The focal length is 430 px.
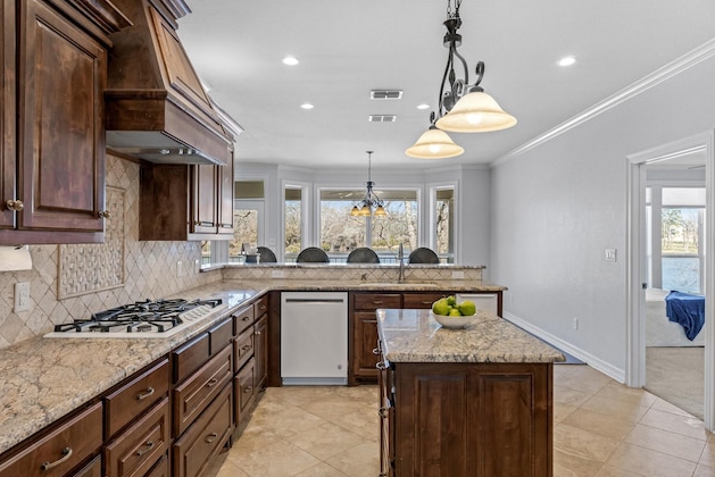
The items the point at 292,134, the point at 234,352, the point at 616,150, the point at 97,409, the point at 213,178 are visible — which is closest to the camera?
the point at 97,409

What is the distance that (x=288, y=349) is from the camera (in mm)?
3803

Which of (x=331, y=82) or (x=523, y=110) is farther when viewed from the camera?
(x=523, y=110)

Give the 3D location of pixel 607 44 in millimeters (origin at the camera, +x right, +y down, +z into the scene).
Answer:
(1697, -1316, 2887)

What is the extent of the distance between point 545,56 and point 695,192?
5612 millimetres

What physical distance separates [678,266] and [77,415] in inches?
330

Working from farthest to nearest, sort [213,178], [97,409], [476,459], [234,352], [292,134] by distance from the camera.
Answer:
1. [292,134]
2. [213,178]
3. [234,352]
4. [476,459]
5. [97,409]

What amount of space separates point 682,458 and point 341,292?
259 cm

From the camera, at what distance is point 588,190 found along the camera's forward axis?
452cm

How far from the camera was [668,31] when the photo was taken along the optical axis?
106 inches

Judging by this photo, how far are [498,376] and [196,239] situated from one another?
2.19m

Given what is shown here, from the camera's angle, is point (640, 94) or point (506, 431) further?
point (640, 94)

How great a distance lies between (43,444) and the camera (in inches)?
42.8

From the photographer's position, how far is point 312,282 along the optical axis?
414cm

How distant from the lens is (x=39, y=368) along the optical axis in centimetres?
145

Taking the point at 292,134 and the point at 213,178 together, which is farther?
the point at 292,134

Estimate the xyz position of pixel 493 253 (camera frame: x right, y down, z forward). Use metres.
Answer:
(2.43, 0.27, 7.58)

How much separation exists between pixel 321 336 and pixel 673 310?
4.12 metres

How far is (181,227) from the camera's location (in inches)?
112

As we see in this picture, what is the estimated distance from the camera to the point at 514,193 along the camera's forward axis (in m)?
6.61

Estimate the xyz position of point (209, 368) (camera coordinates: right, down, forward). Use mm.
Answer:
(-788, 694, 2271)

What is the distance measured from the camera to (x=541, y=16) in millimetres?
2520

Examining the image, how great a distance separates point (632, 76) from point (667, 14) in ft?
3.45
